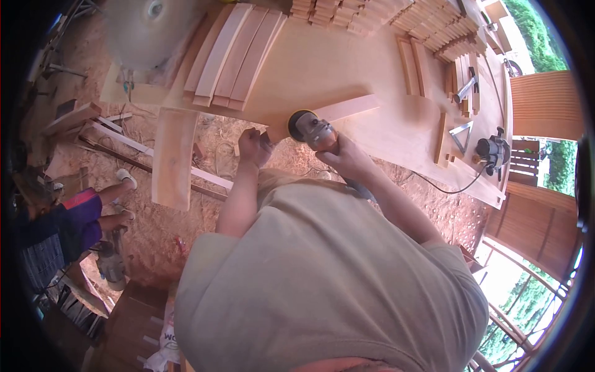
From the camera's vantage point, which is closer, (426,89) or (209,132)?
(426,89)

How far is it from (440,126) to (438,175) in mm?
207

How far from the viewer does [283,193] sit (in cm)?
41.9

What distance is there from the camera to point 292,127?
499 mm

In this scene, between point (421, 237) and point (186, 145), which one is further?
point (186, 145)

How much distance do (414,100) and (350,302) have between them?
67.4 cm

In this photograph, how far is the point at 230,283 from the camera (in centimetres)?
19.4

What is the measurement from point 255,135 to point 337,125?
0.249 meters

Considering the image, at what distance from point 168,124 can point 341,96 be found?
1.794 feet

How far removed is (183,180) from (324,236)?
475mm

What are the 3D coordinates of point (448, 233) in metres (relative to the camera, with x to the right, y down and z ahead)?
(1.803, 0.626, 1.686)

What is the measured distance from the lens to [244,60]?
43.7 centimetres

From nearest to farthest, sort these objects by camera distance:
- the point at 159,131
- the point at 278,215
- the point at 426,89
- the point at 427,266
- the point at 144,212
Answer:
the point at 427,266, the point at 278,215, the point at 159,131, the point at 426,89, the point at 144,212

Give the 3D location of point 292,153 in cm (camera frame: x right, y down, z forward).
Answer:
(-3.8, -19.7, 132.3)

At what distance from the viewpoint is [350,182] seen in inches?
19.49

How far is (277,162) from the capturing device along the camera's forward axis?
1351 millimetres

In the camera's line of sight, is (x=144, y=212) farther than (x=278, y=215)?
Yes

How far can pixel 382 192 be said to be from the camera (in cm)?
38.4

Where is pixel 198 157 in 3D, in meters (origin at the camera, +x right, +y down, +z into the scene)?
(-0.695, -0.167, 1.194)

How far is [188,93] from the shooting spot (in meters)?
0.423

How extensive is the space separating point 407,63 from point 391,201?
1.731 ft

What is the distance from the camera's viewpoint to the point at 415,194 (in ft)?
4.933

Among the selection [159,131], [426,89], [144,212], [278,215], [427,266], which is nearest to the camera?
[427,266]
